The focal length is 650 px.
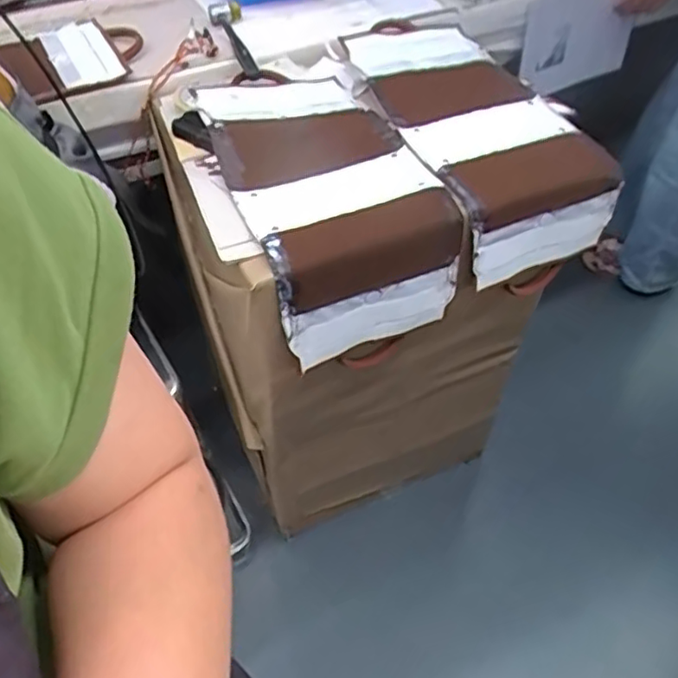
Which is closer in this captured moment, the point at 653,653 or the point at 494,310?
the point at 494,310

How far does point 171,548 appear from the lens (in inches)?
10.57

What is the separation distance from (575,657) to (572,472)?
19.26 inches

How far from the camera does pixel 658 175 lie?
131.5cm

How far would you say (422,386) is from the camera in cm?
106.5

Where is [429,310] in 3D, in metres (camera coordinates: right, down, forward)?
(0.121, -0.039, 0.868)

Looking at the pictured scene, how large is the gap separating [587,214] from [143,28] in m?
0.737

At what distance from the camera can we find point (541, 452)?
5.359 feet

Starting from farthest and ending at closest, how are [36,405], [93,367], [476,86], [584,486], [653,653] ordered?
1. [584,486]
2. [653,653]
3. [476,86]
4. [93,367]
5. [36,405]

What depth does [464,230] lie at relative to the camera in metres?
0.805

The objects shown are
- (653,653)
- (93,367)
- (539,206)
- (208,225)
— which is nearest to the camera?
(93,367)

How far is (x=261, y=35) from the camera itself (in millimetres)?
1039

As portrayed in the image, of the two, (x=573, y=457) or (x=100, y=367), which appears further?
(x=573, y=457)

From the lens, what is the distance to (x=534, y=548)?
1.434 metres

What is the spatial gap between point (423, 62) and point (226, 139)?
356mm

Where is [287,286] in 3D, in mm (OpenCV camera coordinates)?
(-58, -59, 734)

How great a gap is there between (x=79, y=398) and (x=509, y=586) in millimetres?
1320

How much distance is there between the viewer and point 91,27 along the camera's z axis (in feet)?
3.337

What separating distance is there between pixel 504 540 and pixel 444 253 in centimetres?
87.8

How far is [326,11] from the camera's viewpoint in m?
1.056

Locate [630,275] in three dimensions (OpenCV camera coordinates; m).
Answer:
(0.720, -0.157, 1.602)

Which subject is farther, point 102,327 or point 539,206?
point 539,206

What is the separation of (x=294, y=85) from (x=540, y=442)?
1112mm
